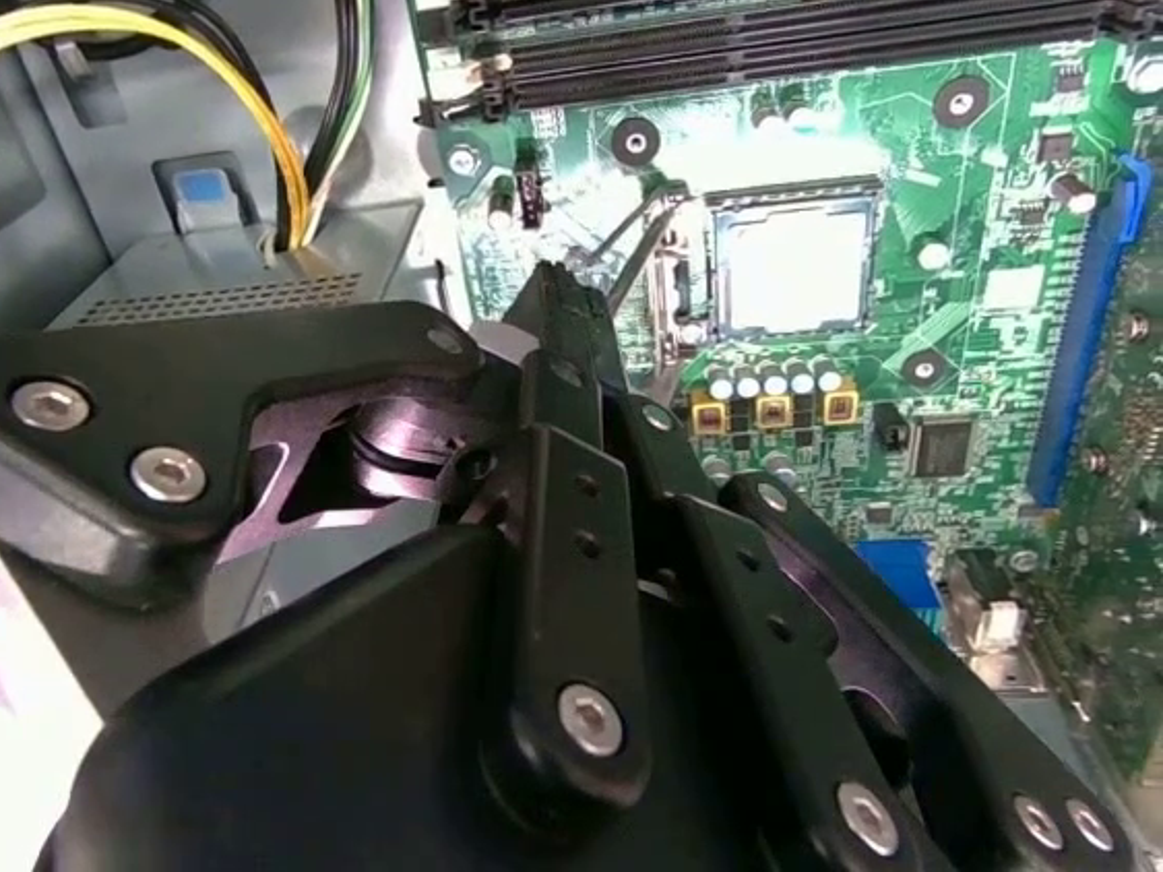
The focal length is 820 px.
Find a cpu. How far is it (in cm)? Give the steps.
Location: (796, 265)
Edges: (716, 263), (869, 257)
Span in the image = sqrt((869 - 716)**2 + (263 - 257)**2) = 153 px
True span ~ 3.9 cm
Depth = focal length * true span / span in the image = 820 * 3.9 / 153 = 20.9 cm
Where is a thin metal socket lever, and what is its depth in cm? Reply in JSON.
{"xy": [643, 255], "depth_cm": 21.2}
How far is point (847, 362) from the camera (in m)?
0.232
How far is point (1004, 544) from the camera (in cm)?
26.3
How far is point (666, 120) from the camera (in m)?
0.199
